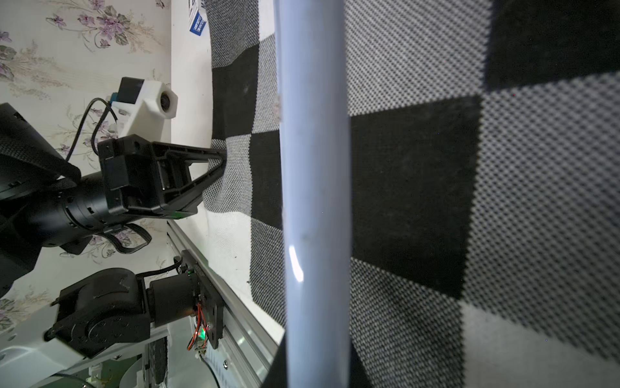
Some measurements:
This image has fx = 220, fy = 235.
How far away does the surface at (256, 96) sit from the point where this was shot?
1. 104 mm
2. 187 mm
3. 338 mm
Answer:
2
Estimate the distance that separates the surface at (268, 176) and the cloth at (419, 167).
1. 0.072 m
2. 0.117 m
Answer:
2
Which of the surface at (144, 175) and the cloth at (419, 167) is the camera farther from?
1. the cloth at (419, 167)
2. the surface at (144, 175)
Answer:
2
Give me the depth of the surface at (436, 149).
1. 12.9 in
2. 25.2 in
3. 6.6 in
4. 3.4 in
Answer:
4
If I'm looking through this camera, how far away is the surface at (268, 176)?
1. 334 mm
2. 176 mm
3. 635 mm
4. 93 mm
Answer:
2
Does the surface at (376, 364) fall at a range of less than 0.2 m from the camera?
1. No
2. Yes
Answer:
2
